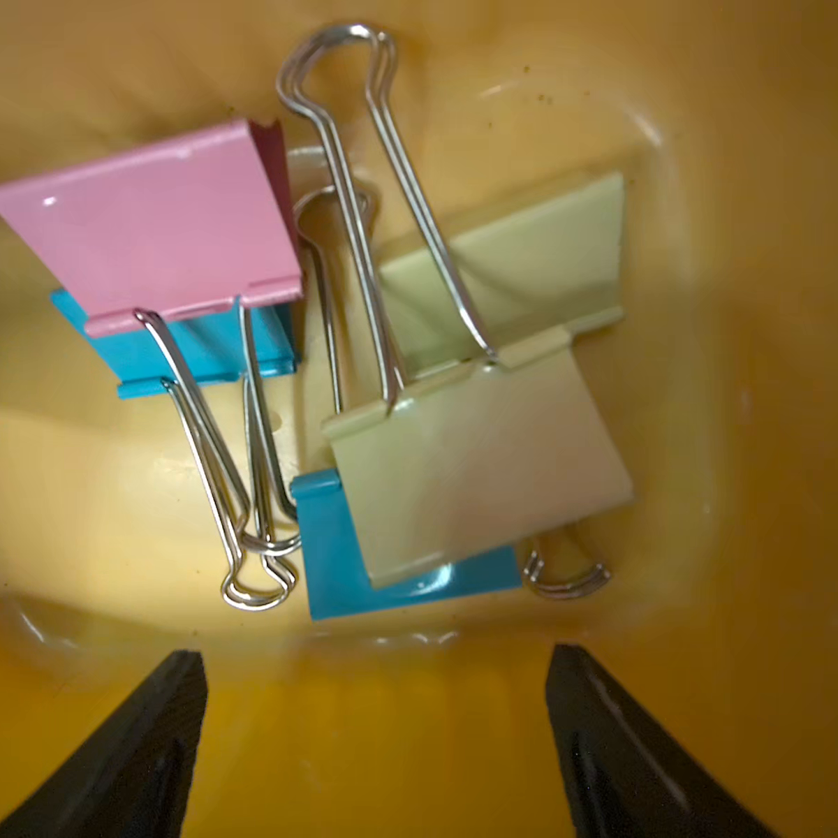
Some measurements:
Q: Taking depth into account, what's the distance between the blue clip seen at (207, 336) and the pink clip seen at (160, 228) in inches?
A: About 1.1 inches.
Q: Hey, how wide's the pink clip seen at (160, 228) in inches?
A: About 1.3 inches.
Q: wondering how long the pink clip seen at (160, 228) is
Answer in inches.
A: About 2.1 inches.
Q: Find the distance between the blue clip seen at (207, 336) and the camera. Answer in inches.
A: About 4.5 inches.
